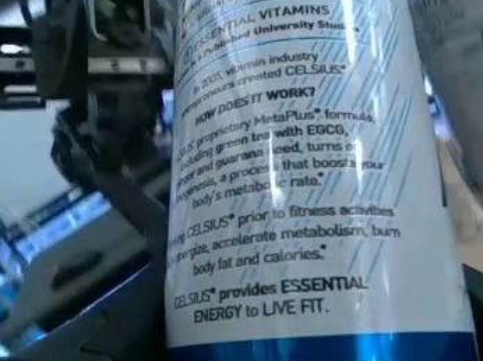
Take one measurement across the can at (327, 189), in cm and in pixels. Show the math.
Actual size ~ 4.8 cm
Opposite edges: (172, 189), (441, 189)
Size in the image = 441 - 172 = 269 px
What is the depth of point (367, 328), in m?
0.063
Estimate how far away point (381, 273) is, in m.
0.067
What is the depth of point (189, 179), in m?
0.079
